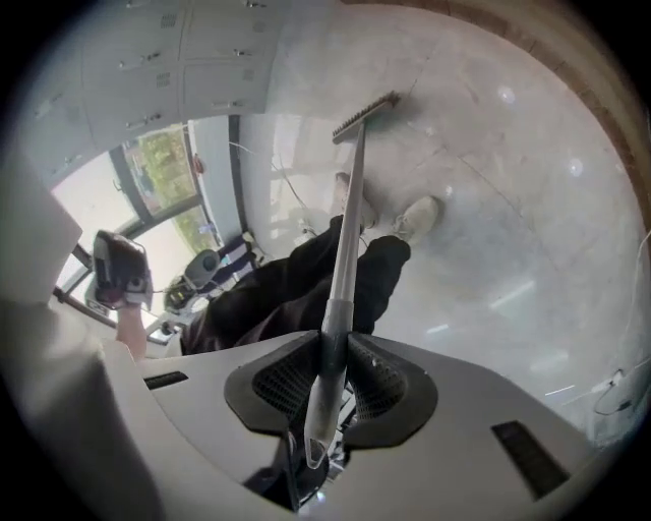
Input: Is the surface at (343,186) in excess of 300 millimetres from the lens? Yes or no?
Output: yes
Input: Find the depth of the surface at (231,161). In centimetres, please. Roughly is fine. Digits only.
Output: 112
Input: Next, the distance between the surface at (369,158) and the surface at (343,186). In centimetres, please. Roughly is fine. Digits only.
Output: 15
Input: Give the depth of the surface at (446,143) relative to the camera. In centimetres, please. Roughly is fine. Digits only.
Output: 33
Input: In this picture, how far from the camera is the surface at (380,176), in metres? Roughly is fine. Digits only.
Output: 0.53
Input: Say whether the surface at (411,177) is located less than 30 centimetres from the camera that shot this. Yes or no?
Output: no
